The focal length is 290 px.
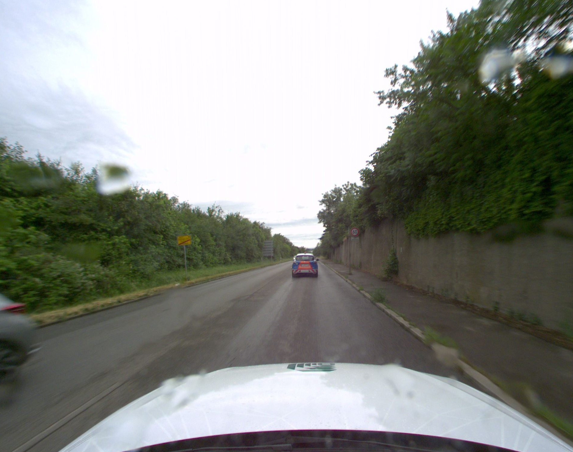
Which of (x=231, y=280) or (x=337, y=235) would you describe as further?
(x=337, y=235)

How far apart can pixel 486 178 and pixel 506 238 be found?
1.48 m

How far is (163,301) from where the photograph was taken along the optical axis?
10.8 m

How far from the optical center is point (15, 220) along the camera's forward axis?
34.2 ft

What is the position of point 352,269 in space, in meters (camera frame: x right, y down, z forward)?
(5.63, 3.67, 24.17)

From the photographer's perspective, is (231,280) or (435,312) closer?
(435,312)

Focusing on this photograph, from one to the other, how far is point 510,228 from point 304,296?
245 inches

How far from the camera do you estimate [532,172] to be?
514 cm

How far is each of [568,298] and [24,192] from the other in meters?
23.5

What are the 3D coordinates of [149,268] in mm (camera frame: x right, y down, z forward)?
(-7518, 2378, 16618)

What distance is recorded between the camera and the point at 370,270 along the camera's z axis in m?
19.5

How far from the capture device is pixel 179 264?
2533 centimetres

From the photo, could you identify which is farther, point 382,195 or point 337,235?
point 337,235

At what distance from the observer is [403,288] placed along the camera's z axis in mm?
10842

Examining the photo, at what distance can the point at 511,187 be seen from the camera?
17.9 feet

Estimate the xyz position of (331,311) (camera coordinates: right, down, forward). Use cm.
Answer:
(119, 220, 737)

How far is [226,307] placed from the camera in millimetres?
8463

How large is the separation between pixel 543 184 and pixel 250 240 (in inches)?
1893

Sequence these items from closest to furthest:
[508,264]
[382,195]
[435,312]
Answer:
[508,264], [435,312], [382,195]

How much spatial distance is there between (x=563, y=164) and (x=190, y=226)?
27951mm

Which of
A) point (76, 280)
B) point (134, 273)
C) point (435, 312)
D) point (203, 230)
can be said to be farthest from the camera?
point (203, 230)

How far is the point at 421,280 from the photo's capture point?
10.6 meters

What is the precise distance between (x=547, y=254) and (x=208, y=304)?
8.66 metres
